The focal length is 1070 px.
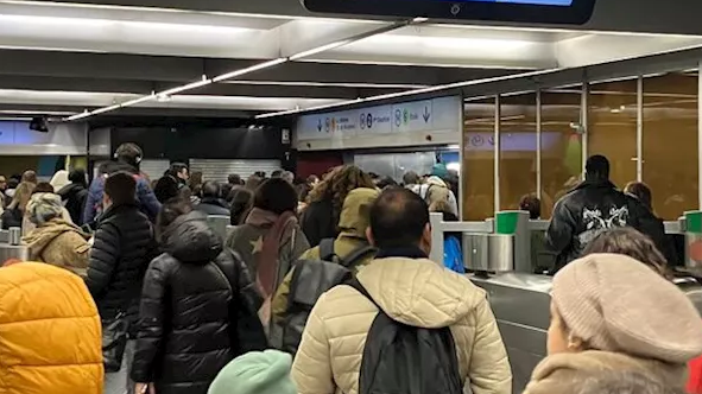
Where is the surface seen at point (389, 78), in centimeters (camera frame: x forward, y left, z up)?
(1214, -44, 135)

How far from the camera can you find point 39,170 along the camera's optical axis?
2306 centimetres

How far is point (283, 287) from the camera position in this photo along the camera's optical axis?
4727 millimetres

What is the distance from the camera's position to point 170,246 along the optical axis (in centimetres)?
441

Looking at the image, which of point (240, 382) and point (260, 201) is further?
point (260, 201)

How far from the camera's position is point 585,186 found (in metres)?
6.66

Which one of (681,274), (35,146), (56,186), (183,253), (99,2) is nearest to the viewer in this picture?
(183,253)

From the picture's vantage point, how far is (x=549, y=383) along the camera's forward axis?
3.29 feet

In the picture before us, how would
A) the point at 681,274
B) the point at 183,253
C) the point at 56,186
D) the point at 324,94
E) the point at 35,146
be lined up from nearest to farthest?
1. the point at 183,253
2. the point at 681,274
3. the point at 56,186
4. the point at 324,94
5. the point at 35,146

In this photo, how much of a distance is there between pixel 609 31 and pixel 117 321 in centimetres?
378

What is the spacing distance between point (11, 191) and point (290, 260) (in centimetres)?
1135

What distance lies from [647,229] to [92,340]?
5260 mm

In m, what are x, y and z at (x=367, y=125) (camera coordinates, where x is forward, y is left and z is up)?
(16.66, -0.26, 1.12)

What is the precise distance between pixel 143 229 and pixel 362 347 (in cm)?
284

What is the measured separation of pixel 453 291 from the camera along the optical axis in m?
3.13

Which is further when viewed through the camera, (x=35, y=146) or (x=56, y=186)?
(x=35, y=146)

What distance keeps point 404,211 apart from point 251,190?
4405 mm

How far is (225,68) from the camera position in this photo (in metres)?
10.2

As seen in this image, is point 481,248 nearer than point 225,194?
Yes

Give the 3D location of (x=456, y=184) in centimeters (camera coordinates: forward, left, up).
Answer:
(1475, -147, 17)

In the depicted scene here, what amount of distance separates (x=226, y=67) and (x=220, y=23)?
5.29 ft

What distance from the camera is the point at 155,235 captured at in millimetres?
5987

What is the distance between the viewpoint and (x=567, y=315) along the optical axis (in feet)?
6.66
